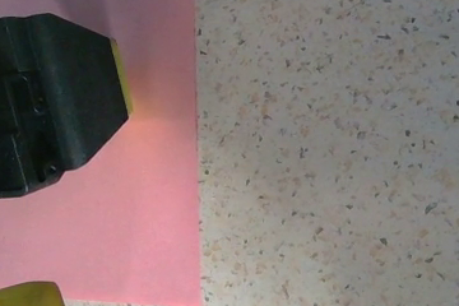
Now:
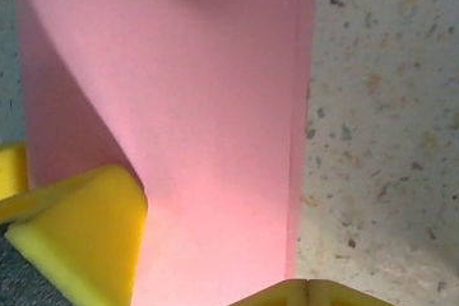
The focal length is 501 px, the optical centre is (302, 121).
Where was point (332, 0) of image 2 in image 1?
[201, 52]
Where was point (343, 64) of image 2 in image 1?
[205, 81]
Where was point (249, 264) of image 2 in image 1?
[149, 198]
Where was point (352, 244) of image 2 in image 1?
[207, 172]
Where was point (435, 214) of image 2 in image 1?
[245, 145]
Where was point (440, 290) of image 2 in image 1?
[247, 183]
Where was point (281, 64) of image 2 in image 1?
[174, 84]
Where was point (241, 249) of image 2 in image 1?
[145, 189]
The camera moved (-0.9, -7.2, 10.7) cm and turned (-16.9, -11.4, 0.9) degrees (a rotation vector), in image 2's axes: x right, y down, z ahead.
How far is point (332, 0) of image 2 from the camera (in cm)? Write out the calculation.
In image 1: (201, 52)
Lens distortion: small
Without the rotation = (201, 52) rotated by (16.9, 11.4, -0.9) degrees = (296, -106)
Parallax in y = -106 - 0 = -106 px
Pixels from centre = -106 - 121 = -227 px
Depth = (focal length · move down - pixels from centre · move ahead) / parallax = (501 · (-7.2) - (-227) · 10.7) / (-106) = (-3607.2 - (-2428.9)) / (-106) = -1178.3 / (-106) = 11.1 cm
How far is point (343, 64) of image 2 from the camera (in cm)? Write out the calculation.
In image 1: (205, 81)
Lens distortion: small
Without the rotation = (205, 81) rotated by (16.9, 11.4, -0.9) degrees = (302, -73)
Parallax in y = -73 - 64 = -137 px
Pixels from centre = -73 - 121 = -194 px
Depth = (focal length · move down - pixels from centre · move ahead) / parallax = (501 · (-7.2) - (-194) · 10.7) / (-137) = (-3607.2 - (-2075.8)) / (-137) = -1531.4 / (-137) = 11.2 cm
